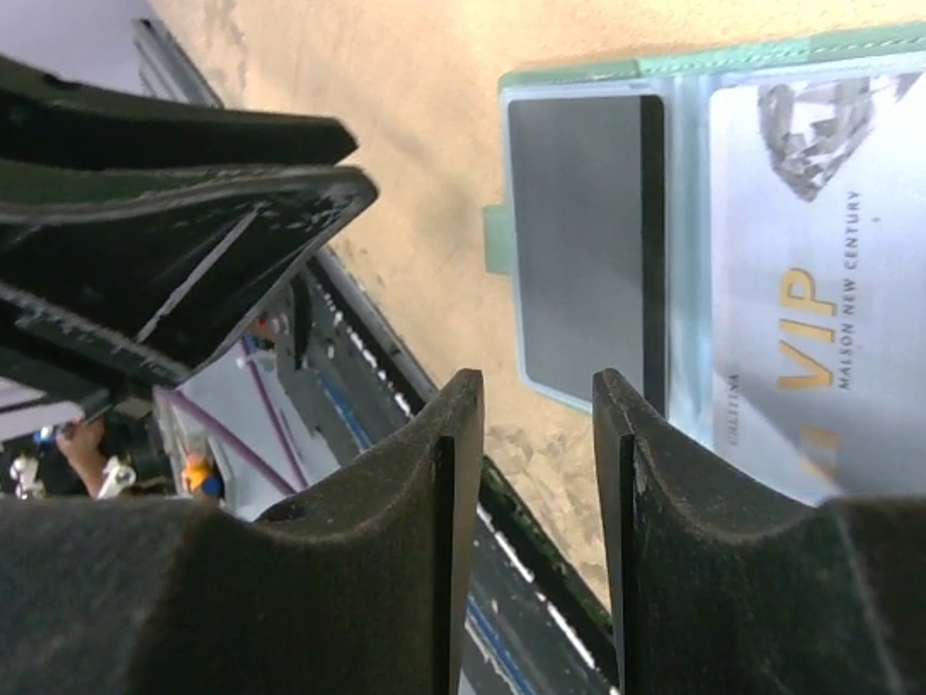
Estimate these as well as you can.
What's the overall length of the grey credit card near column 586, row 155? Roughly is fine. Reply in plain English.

I'd guess 86 mm.

